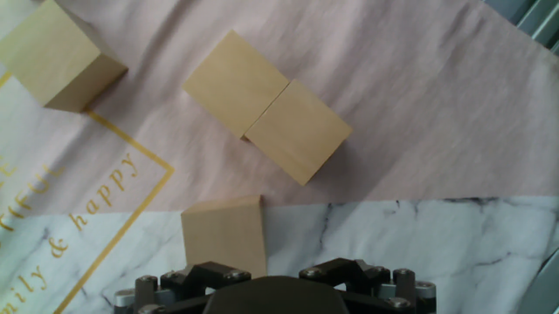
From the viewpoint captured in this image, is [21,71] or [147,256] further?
[147,256]

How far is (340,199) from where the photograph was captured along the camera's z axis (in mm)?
357

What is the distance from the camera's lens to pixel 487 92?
1.185ft

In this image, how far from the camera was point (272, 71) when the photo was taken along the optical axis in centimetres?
30.0

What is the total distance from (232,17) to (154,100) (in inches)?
4.03

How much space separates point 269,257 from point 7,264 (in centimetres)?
23.2

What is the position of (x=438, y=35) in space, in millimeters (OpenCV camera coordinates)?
(141, -107, 359)

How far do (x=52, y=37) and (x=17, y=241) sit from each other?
184 mm

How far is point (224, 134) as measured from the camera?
35.5 centimetres

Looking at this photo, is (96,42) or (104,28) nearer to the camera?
(96,42)

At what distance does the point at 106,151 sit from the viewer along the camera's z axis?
352 mm

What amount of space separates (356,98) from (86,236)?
27.2 centimetres

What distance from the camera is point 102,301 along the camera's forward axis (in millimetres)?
352

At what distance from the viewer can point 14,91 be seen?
0.351 metres

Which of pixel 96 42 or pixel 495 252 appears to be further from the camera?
pixel 495 252

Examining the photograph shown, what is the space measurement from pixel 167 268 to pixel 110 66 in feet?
0.590

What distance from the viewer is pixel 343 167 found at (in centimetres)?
35.7

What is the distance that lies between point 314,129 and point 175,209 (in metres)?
0.149

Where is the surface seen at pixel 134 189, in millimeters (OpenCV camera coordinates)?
(-131, 32, 353)

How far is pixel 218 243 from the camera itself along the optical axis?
296 mm

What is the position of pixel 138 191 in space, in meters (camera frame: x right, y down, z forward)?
(-0.128, 0.034, 0.353)
